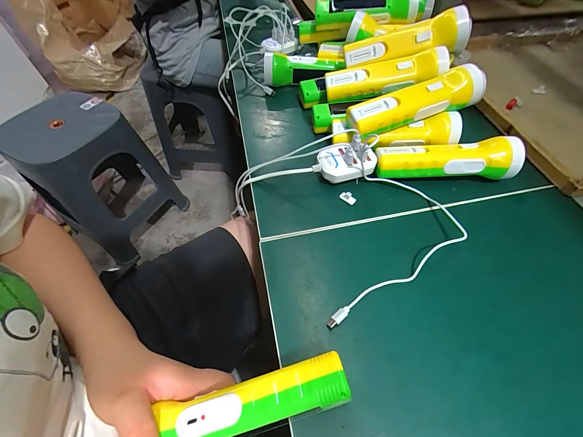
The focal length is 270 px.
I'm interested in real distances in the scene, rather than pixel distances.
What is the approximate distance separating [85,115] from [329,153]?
3.106 feet

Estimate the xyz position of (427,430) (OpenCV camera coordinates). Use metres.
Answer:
(0.108, 0.167, 0.213)

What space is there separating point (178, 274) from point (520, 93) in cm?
64.6

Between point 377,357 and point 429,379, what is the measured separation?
0.148 feet

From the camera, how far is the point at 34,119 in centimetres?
85.4

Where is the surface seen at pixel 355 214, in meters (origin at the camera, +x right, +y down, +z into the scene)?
(0.079, -0.005, 0.330)

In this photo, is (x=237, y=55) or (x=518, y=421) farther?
(x=237, y=55)

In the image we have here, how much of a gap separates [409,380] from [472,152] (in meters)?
0.269

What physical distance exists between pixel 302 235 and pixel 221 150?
1.034 m

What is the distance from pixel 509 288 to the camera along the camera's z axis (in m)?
0.276

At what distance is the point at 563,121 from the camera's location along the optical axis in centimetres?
43.3

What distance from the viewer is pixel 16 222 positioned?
0.921 feet

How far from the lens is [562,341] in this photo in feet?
0.813

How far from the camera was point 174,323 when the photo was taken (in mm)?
365

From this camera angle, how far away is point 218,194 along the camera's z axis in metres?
1.302

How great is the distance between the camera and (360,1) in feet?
1.484

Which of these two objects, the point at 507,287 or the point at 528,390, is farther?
the point at 507,287

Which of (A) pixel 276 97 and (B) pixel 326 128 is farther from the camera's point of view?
(A) pixel 276 97

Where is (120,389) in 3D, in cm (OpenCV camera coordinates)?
(-12.7, 12.7, 20.1)

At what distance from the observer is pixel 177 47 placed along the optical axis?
2.867 feet

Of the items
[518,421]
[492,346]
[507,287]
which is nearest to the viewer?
[518,421]

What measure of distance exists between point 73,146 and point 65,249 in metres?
0.694

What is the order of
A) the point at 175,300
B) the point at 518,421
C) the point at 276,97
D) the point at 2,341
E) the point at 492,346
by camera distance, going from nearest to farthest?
the point at 2,341, the point at 518,421, the point at 492,346, the point at 175,300, the point at 276,97
